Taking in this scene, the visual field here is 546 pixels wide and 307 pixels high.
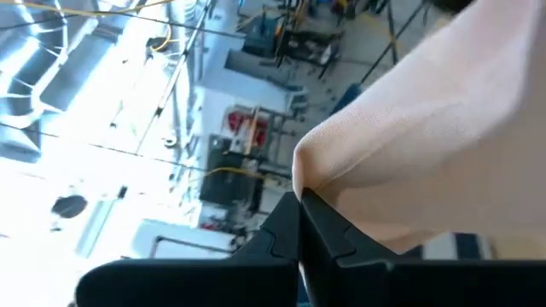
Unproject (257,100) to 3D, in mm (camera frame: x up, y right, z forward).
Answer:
(880, -283, 4317)

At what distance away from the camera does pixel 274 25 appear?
156.16 inches

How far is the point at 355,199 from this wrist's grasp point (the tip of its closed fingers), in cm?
2.2

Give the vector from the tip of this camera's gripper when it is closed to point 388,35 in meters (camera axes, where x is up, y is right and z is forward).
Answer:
(1.331, 1.215, 2.859)

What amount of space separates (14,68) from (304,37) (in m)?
3.200

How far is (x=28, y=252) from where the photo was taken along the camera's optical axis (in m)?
2.856

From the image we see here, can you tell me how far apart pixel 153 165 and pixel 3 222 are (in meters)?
1.597

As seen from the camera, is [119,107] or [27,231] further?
[119,107]

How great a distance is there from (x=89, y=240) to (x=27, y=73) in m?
1.897

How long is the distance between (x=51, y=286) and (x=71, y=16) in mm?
2840

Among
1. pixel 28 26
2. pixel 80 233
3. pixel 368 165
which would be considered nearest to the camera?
pixel 368 165

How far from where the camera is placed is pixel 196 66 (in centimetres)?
428.7

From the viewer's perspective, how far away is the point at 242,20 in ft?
13.276

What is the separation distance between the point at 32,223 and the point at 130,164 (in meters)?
1.164

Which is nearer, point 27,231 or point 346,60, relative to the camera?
point 27,231

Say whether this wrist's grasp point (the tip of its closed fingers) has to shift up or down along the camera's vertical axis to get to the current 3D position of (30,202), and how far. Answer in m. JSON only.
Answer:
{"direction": "down", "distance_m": 0.468}

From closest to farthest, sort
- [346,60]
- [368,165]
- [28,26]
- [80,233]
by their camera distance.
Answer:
[368,165] < [28,26] < [80,233] < [346,60]

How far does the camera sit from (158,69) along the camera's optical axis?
3.862 metres

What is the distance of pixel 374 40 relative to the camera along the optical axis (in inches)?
125.66

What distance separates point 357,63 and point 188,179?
283.5 centimetres

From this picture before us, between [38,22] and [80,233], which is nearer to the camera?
[38,22]

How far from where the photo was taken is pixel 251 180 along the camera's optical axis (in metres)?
3.760

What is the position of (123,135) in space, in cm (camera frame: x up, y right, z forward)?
(28.2, -199.7, 360.8)

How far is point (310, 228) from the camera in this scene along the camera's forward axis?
0.264ft

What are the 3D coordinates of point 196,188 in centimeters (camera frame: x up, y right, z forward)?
(-47.4, -115.5, 405.4)

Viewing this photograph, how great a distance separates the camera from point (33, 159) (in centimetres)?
292.6

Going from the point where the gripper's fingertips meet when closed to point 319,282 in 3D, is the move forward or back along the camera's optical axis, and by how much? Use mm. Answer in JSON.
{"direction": "back", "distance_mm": 33}
